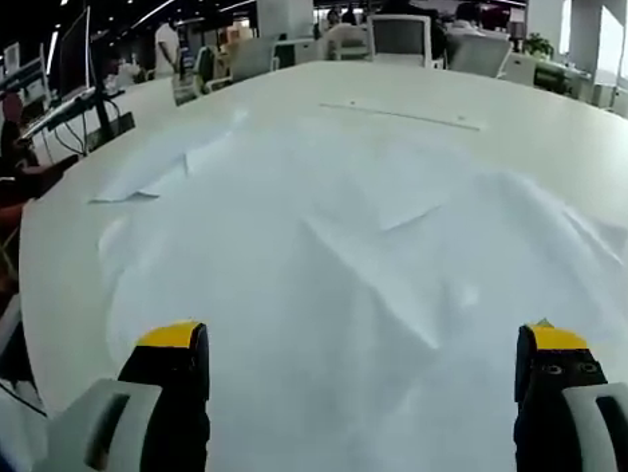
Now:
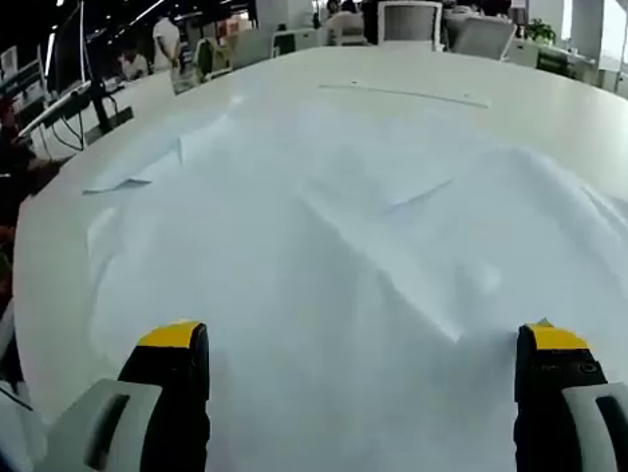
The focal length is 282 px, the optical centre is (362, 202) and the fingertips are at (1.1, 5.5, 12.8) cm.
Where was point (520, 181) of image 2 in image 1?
[505, 205]
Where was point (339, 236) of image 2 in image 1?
[335, 255]
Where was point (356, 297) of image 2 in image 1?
[352, 311]
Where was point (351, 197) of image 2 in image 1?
[347, 219]
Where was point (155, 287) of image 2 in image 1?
[166, 297]
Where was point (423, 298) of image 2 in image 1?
[412, 314]
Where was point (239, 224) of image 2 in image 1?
[244, 241]
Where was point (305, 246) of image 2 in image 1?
[305, 263]
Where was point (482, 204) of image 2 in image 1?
[468, 227]
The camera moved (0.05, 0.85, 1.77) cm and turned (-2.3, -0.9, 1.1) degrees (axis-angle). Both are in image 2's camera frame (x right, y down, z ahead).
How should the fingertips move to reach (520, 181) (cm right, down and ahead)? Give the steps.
Same point in image 1: (505, 205)
Lens distortion: too large to triangulate
Depth ≈ 20.7 cm
Right of the camera ≈ 13.1 cm
Down from the camera ≈ -1.7 cm
Offset = (right, down, depth) − fingertips = (13.1, -1.7, 20.7) − (1.1, 5.5, 12.8) = (12.0, -7.2, 7.9) cm
Between the fingers? no
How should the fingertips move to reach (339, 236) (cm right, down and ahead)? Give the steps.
Same point in image 1: (335, 255)
Lens distortion: small
Without the rotation = (335, 255) rotated by (2.3, 0.9, -1.1) degrees = (341, 244)
Disparity in y = 244 − 236 = 8 px, too small to triangulate
Depth ≈ 17.0 cm
Right of the camera = (x − centre x) × depth ÷ focal length = (339 − 362) × 17.0 ÷ 282 = -1.4 cm
Down from the camera = (y − centre y) × depth ÷ focal length = (236 − 202) × 17.0 ÷ 282 = 2.0 cm
Offset = (right, down, depth) − fingertips = (-1.4, 2.0, 17.0) − (1.1, 5.5, 12.8) = (-2.5, -3.5, 4.2) cm
Between the fingers? no
